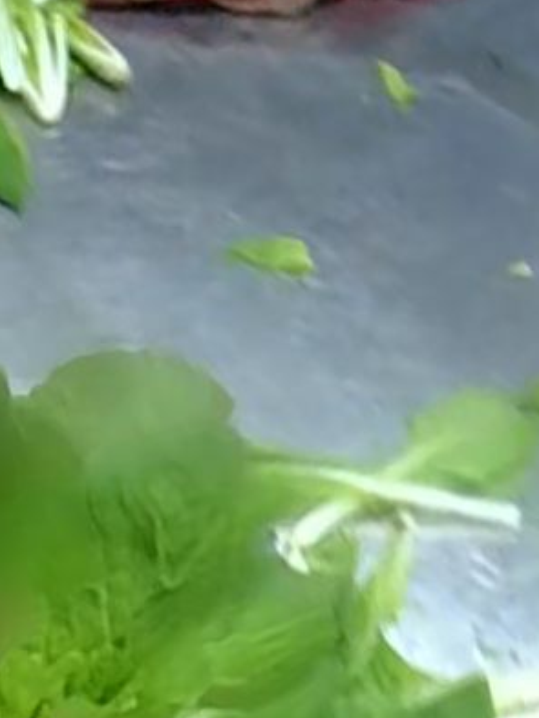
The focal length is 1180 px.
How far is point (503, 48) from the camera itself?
819mm

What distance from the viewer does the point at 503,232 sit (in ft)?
2.31

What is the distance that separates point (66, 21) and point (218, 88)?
0.11 metres

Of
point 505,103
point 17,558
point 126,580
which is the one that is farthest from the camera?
point 505,103

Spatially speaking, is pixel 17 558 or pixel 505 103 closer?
pixel 17 558

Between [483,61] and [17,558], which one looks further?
[483,61]

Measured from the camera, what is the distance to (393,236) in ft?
2.25

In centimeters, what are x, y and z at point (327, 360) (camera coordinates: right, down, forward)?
(3.0, 0.0, 62.1)

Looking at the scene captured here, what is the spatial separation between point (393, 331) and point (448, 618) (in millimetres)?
164

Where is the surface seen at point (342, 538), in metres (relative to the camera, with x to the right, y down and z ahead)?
(0.032, 0.079, 0.546)

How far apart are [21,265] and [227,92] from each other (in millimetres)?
204

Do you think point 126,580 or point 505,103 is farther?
point 505,103

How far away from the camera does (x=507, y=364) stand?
0.63 meters

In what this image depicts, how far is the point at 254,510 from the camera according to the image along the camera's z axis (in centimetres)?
53.6

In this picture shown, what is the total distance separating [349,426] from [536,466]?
0.09m

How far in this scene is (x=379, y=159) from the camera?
72.9 centimetres

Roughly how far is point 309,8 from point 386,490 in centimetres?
39.2

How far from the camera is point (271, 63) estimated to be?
781 mm

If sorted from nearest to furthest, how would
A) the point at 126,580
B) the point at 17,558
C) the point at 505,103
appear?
the point at 17,558
the point at 126,580
the point at 505,103

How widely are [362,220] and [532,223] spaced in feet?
0.34

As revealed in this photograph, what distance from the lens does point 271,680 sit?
0.37 metres

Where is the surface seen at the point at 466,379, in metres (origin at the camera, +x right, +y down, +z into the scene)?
(0.102, 0.009, 0.624)

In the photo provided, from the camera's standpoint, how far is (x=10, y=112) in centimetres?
69.9
